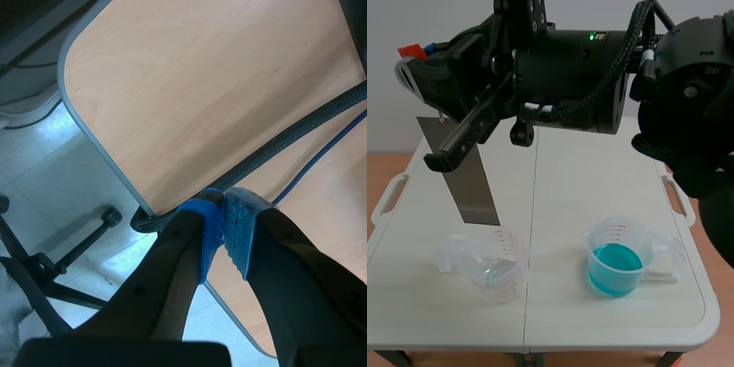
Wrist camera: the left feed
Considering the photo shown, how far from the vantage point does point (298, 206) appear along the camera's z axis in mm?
309

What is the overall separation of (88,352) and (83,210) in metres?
1.149

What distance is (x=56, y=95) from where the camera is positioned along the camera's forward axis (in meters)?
0.978

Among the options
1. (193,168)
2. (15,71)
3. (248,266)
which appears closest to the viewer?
(248,266)

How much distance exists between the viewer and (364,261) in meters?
0.334

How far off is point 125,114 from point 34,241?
3.591ft

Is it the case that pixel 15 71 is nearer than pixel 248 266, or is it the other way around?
pixel 248 266

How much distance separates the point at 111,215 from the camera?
108.7cm

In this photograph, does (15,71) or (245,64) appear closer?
(245,64)

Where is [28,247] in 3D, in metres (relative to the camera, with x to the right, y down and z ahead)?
(-0.609, 0.252, 1.199)

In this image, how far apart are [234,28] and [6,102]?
719 millimetres

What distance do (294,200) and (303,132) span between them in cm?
8.4

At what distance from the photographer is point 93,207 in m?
1.132

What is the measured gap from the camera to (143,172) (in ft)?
0.976

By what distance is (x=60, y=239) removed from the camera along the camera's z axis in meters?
1.184

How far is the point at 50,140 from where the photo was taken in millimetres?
1036

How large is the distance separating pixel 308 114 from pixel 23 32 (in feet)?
1.291

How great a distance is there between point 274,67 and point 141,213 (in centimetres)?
19.8

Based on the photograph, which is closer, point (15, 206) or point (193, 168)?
point (193, 168)

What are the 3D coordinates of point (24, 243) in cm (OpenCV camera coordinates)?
(-62.3, 23.6, 119.2)

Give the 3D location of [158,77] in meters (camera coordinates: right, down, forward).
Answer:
(-0.021, -0.093, 0.263)

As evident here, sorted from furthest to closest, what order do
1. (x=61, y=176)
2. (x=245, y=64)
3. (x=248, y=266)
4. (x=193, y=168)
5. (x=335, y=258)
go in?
(x=61, y=176), (x=335, y=258), (x=193, y=168), (x=245, y=64), (x=248, y=266)

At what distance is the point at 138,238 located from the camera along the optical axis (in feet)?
3.878
